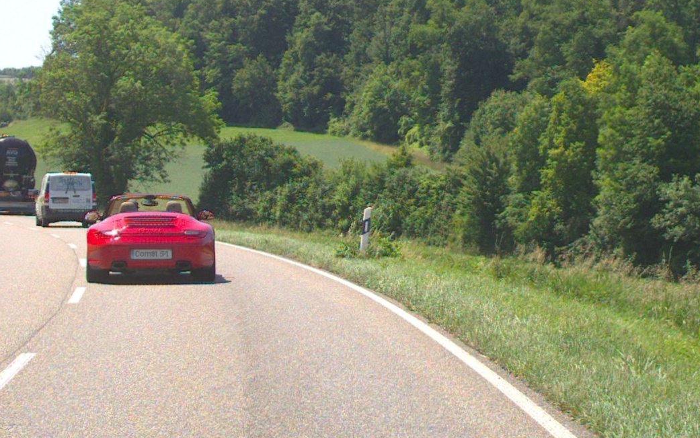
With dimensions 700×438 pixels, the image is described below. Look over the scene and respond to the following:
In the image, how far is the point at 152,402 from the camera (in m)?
15.4

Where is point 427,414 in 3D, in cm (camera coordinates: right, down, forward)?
(50, 125, 1478)

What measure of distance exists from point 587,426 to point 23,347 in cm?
726

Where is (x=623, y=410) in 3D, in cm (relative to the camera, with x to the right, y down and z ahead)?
(163, 114, 1380)

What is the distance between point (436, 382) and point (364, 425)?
3.07 meters

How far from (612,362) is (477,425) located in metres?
3.71

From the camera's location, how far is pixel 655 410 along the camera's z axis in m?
13.8

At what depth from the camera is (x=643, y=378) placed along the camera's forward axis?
51.6 feet

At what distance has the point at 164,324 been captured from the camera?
23.2m

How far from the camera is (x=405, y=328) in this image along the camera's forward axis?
22.8 m

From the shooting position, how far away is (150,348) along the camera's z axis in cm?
2006

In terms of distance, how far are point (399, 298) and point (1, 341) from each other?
802cm

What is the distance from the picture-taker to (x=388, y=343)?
68.1 feet

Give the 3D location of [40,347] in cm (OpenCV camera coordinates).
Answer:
(-270, 111, 2004)

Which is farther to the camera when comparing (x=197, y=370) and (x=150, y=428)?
(x=197, y=370)

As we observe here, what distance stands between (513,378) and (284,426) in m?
3.83

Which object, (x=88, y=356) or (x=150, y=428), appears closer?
(x=150, y=428)

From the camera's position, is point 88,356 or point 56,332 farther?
point 56,332

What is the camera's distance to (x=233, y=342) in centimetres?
2088

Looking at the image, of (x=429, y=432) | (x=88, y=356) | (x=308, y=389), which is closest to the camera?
(x=429, y=432)

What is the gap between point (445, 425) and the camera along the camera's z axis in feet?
46.0

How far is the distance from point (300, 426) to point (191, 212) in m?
18.3

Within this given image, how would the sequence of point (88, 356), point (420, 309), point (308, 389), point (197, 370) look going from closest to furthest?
point (308, 389)
point (197, 370)
point (88, 356)
point (420, 309)
